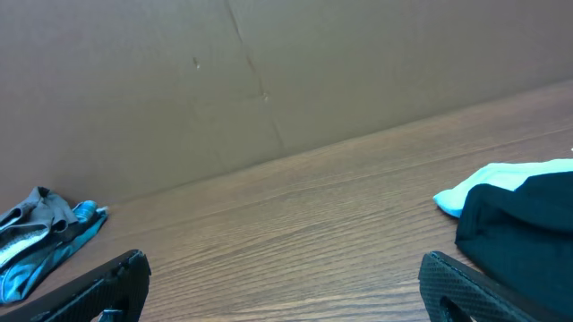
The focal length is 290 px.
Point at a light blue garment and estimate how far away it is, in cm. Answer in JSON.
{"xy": [30, 267], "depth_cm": 50.3}
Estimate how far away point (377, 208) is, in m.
0.395
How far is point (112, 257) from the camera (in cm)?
51.4
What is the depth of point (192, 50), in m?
0.564
